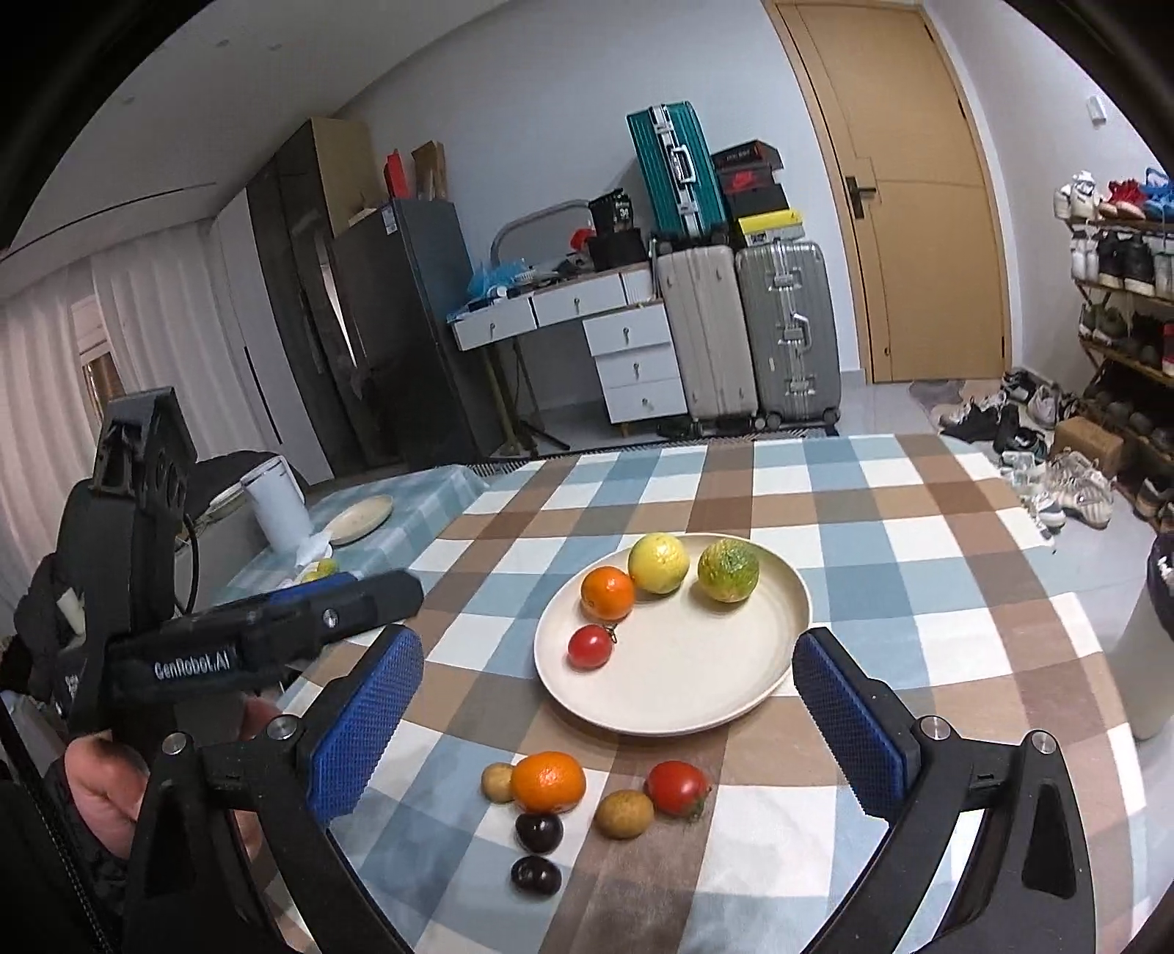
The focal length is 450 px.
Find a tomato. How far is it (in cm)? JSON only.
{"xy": [679, 787], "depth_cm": 19.3}
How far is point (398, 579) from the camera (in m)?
0.146
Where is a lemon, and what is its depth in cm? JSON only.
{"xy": [658, 561], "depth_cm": 34.3}
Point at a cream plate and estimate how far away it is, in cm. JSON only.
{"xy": [690, 664], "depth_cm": 29.3}
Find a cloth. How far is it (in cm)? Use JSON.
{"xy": [919, 555], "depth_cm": 31.4}
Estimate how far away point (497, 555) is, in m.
0.497
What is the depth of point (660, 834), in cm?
19.1
